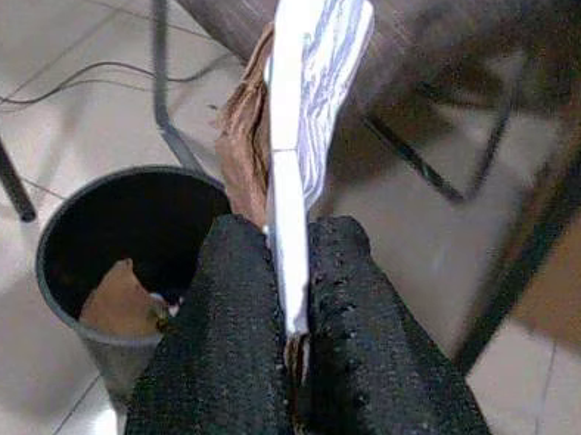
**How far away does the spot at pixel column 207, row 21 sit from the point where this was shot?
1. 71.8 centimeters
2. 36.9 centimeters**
1

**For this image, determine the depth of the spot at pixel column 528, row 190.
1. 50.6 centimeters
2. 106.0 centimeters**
2

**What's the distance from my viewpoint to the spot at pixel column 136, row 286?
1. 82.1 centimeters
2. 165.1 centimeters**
1

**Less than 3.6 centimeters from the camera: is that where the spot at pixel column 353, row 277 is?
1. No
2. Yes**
1

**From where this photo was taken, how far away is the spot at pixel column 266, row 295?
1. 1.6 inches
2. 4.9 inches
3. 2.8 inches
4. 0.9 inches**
3

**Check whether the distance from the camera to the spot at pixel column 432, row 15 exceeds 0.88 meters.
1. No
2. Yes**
1

